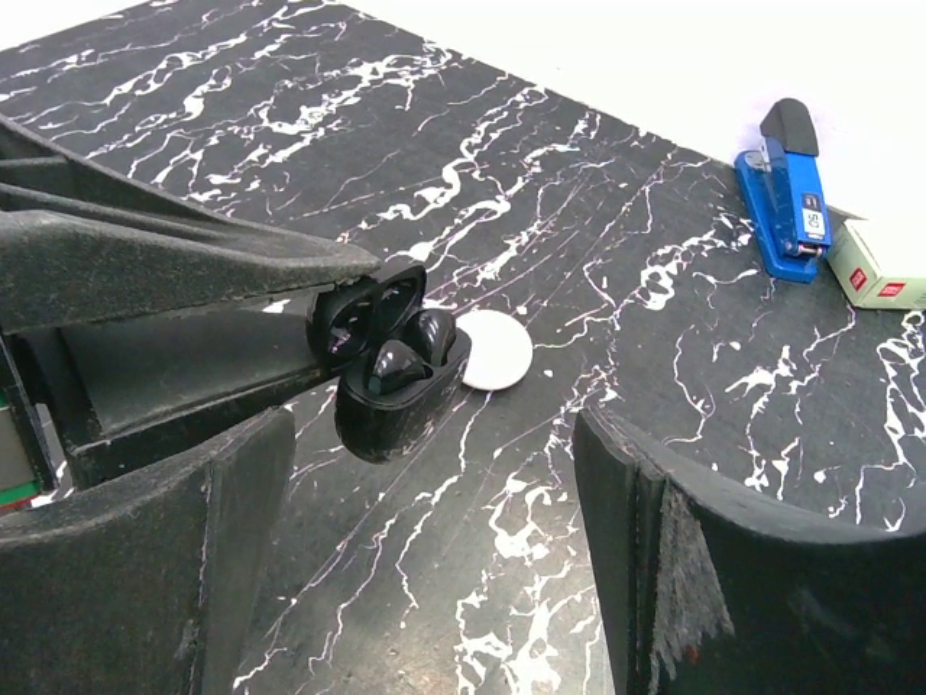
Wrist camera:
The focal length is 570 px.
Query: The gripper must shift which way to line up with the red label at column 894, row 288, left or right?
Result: right
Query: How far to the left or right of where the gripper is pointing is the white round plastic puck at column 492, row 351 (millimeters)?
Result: 26 millimeters right
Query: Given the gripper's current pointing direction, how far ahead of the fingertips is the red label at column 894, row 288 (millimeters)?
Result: 181 millimeters
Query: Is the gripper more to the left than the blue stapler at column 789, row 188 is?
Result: yes
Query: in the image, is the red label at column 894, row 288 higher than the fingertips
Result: yes
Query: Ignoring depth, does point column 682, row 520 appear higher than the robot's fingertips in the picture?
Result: no
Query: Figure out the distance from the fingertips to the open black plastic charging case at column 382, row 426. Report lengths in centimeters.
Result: 1.5 centimeters
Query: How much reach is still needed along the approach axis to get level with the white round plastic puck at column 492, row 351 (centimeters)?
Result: 11.8 centimeters
